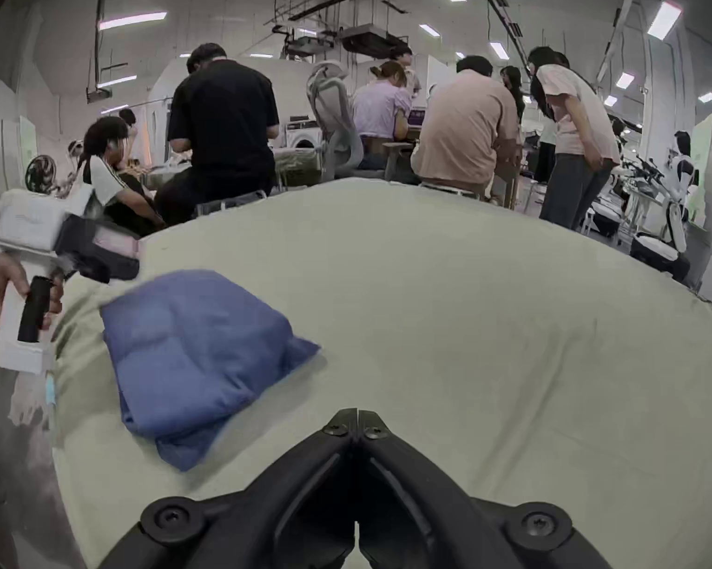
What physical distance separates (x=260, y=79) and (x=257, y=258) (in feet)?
3.393

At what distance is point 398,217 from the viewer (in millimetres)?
632

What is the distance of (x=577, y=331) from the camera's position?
272 mm

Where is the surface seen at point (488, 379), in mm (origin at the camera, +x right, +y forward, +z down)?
(126, 222, 90)

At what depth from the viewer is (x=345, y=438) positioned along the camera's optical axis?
82mm

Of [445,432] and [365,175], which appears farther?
[365,175]

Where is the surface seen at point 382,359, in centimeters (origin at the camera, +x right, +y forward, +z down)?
(2.6, 24.8, 7.2)

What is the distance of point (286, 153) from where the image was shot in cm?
176.3

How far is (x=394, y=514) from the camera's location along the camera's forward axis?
2.28 inches

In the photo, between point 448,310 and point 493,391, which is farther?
point 448,310

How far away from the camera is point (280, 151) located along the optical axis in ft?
5.835

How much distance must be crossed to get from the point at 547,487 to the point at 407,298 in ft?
0.863

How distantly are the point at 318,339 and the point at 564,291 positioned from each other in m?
0.405

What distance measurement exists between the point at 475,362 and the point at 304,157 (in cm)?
193.9

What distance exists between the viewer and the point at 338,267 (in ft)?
1.344

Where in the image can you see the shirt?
[200,350]

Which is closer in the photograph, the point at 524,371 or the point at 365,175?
the point at 524,371

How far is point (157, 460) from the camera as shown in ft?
0.459
